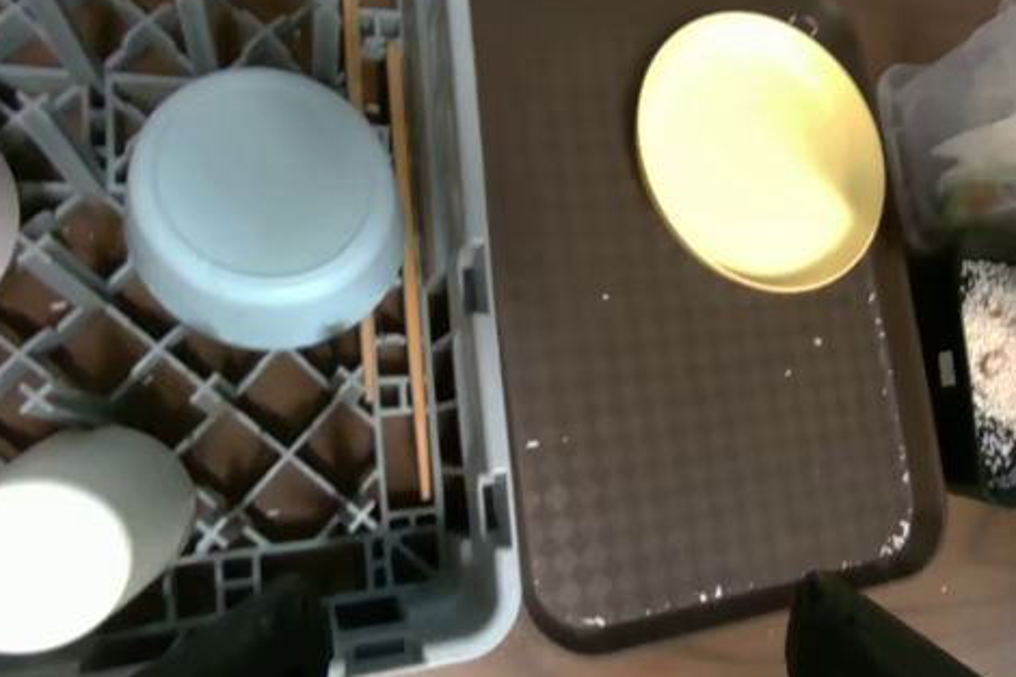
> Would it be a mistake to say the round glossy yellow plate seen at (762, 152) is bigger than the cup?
no
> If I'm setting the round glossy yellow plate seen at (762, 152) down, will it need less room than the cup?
no
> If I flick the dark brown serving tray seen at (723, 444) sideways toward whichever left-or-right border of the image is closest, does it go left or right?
right
